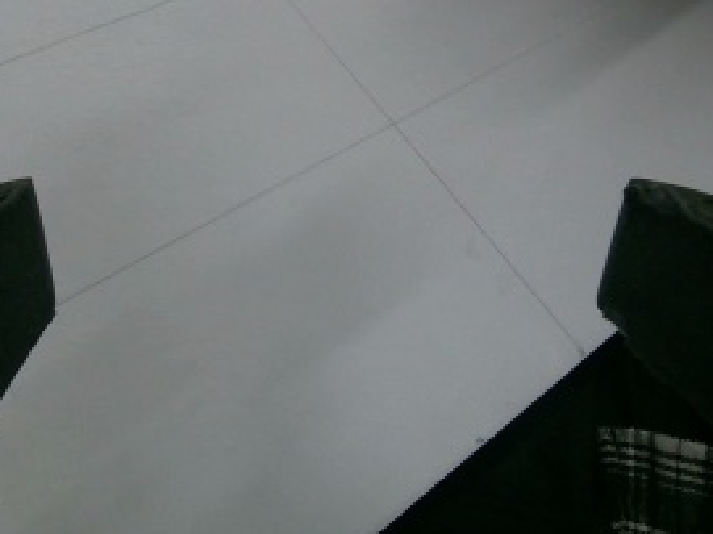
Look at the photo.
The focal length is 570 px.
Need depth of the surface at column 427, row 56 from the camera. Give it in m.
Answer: 0.241 meters from the camera.
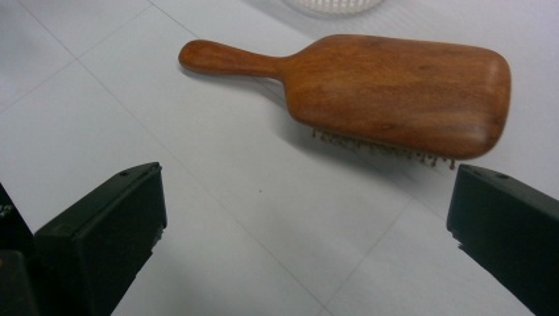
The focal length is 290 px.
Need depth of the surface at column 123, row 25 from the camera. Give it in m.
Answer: 0.283 meters from the camera.
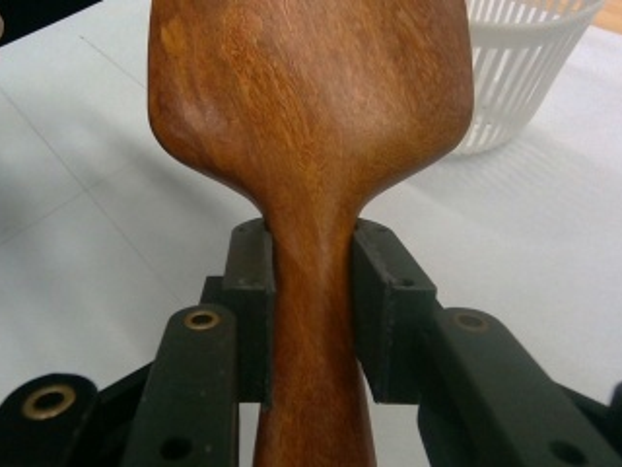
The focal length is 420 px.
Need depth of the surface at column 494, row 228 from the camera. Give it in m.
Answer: 0.259 meters from the camera.
